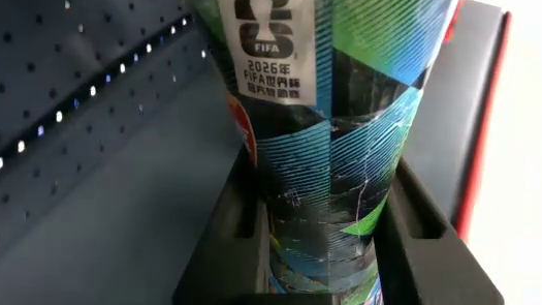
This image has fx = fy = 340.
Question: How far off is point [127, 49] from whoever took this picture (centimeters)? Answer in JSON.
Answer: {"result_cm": 31.3}

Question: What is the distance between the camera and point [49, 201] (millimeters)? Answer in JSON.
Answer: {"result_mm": 282}

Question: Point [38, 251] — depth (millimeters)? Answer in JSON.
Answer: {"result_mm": 269}

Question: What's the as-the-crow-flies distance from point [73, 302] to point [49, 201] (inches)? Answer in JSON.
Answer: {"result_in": 3.4}

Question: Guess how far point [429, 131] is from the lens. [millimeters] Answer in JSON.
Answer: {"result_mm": 320}

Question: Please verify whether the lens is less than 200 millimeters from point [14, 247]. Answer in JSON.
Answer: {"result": false}

